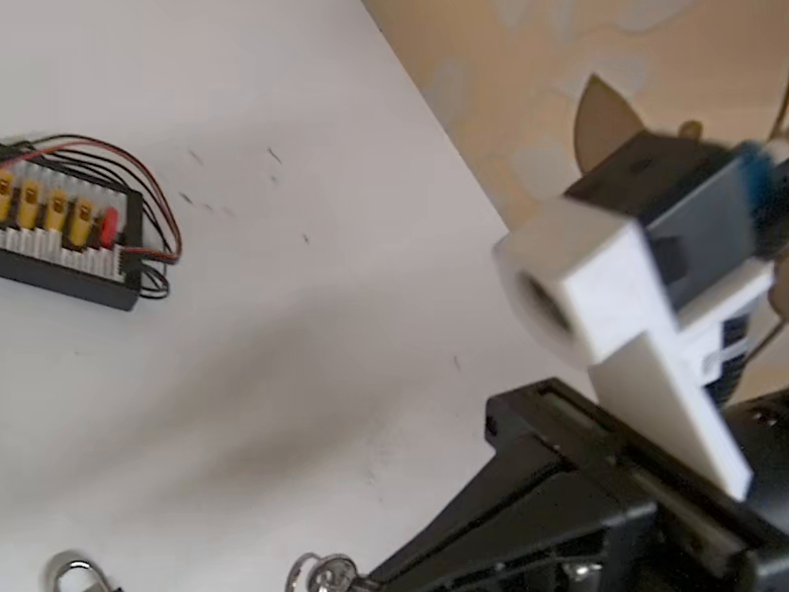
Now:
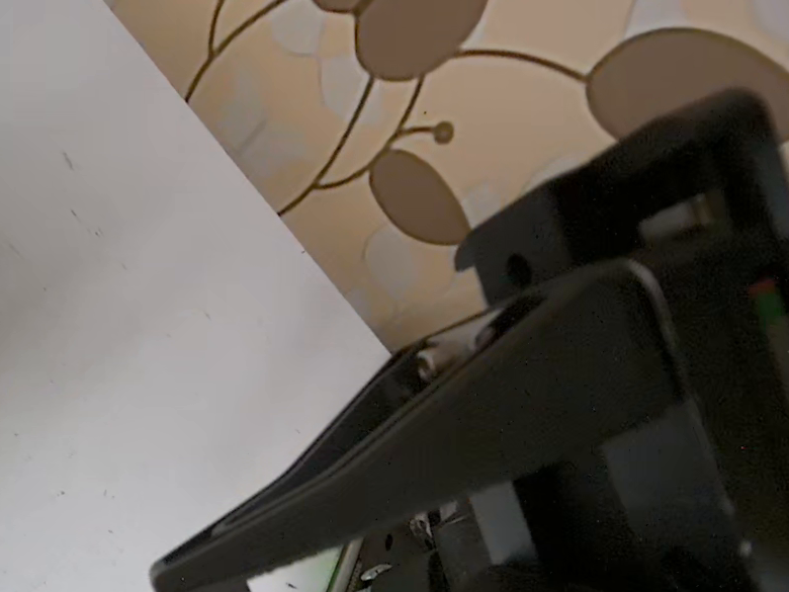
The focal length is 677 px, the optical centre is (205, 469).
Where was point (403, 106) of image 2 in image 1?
out of view
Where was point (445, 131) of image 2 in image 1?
out of view
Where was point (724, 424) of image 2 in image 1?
moved
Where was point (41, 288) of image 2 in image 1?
[424, 483]
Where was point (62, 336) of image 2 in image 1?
hidden
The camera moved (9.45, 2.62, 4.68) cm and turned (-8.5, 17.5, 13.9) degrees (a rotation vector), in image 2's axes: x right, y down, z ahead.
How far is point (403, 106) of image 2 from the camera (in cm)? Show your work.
Match in image 1: out of view, so can't triangulate
Estimated depth ~ 58.2 cm
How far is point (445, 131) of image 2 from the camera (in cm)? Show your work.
Match in image 1: out of view, so can't triangulate
Estimated depth ~ 57.8 cm
